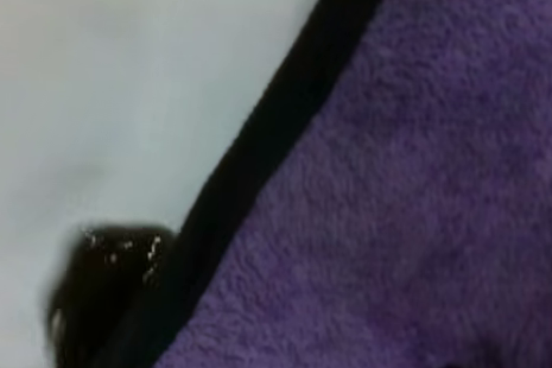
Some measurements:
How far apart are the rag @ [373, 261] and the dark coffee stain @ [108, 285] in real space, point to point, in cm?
5.0 cm.
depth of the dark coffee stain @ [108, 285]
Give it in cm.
13.5 cm.
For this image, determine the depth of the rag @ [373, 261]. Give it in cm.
13.5 cm.
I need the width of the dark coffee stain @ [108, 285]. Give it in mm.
14 mm.
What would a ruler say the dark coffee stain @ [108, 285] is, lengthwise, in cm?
3.2 cm.
